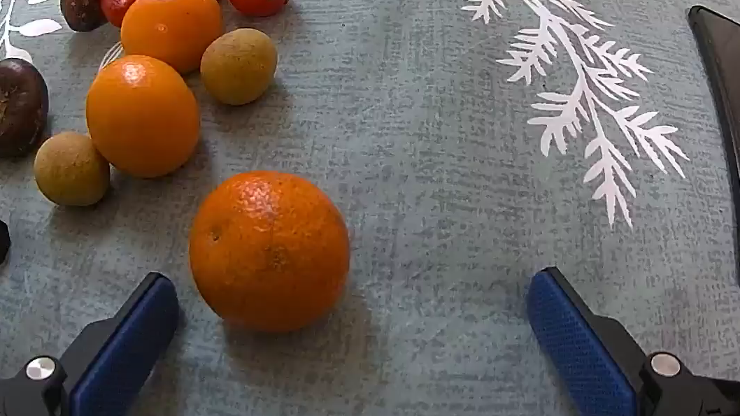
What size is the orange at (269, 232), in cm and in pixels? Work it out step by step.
Actual span ≈ 3.7 cm
Edges: (265, 330), (273, 171)
Apparent span = √((273 − 265)² + (330 − 171)²) = 159 px
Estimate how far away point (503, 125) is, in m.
0.140
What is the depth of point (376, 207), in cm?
12.4
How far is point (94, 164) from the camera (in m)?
0.121
